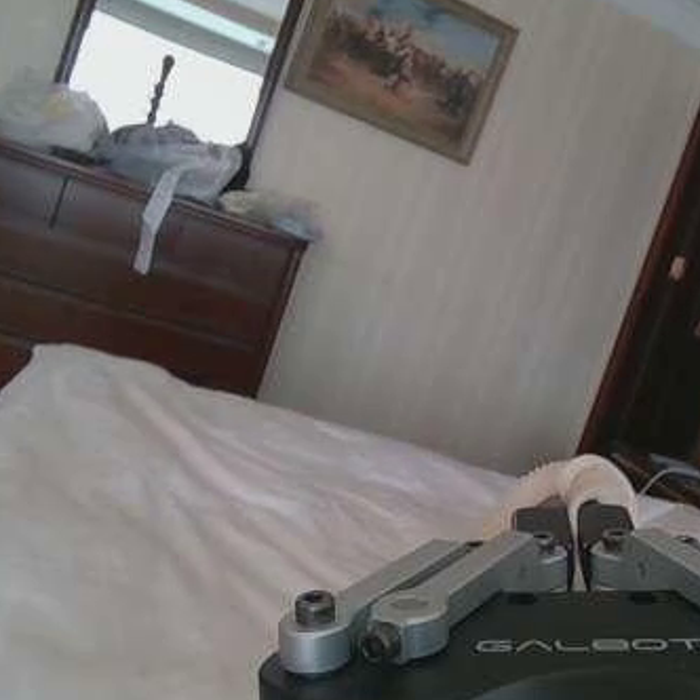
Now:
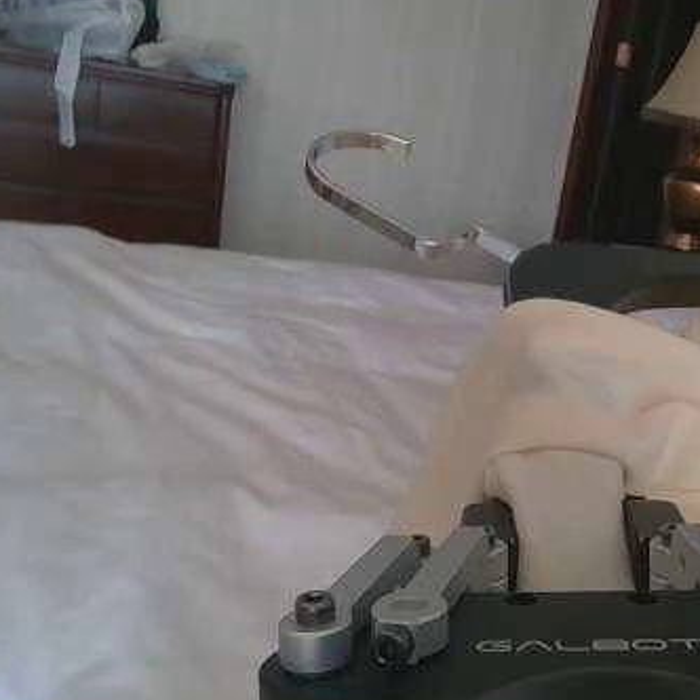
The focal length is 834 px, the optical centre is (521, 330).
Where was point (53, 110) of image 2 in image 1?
[135, 238]
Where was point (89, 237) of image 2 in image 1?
[158, 375]
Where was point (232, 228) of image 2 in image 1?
[276, 376]
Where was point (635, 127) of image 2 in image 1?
[684, 341]
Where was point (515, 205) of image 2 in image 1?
[550, 395]
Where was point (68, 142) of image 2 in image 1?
[142, 269]
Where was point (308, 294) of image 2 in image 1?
[361, 469]
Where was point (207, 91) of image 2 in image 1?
[282, 243]
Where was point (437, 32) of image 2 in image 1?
[505, 221]
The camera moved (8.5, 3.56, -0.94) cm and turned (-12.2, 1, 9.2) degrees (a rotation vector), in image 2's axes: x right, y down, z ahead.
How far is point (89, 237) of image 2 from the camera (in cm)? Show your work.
Match in image 1: (158, 375)
Lens distortion: small
Without the rotation = (158, 375) rotated by (12.2, -1, -9.2) degrees = (137, 257)
Disparity in x = 137 − 89 = 48 px
Pixels from centre = 137 − 521 = -384 px
Depth = (focal length × move right − pixels from centre × move ahead) ÷ disparity = (834 × 8.5 − (-384) × (-0.94)) ÷ 48 = (7089 − 360.96) ÷ 48 = 6728.04 ÷ 48 = 140.2 cm
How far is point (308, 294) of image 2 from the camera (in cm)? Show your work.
Match in image 1: (361, 469)
Lens distortion: small
Without the rotation = (361, 469) rotated by (12.2, -1, -9.2) degrees = (358, 316)
Disparity in x = 358 − 308 = 50 px
Pixels from centre = 358 − 521 = -163 px
Depth = (focal length × move right − pixels from centre × move ahead) ÷ disparity = (834 × 8.5 − (-163) × (-0.94)) ÷ 50 = (7089 − 153.22) ÷ 50 = 6935.78 ÷ 50 = 138.7 cm
